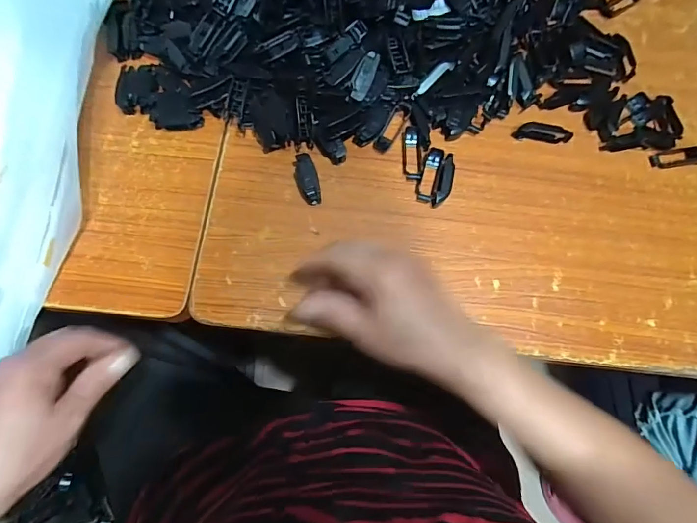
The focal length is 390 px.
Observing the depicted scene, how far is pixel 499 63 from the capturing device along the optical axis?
41.7 centimetres

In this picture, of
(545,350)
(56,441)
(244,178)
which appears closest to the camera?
(56,441)

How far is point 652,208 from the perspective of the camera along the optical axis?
0.392m

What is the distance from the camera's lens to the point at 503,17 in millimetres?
413

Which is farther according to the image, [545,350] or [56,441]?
[545,350]

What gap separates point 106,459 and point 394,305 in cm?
37.7

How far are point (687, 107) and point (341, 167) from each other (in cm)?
38.1

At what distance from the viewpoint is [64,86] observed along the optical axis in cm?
36.7

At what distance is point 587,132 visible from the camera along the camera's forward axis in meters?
0.414

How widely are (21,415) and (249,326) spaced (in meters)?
0.161

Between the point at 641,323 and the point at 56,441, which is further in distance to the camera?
the point at 641,323

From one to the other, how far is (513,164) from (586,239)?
102 millimetres

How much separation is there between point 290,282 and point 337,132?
0.151m

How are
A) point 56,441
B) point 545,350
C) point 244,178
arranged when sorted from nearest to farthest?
point 56,441 < point 545,350 < point 244,178

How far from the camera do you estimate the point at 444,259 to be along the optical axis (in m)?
0.372

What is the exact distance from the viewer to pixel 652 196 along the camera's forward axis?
0.396 m

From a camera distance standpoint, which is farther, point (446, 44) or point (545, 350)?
point (446, 44)

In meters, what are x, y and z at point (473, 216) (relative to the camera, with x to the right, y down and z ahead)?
(0.123, -0.044, 0.384)

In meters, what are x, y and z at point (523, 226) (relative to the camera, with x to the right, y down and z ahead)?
(0.171, -0.034, 0.382)

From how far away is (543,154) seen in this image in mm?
406

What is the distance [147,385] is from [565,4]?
647 mm

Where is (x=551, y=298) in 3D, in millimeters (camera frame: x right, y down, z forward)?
(189, 34, 363)

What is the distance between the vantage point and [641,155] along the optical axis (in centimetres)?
40.7
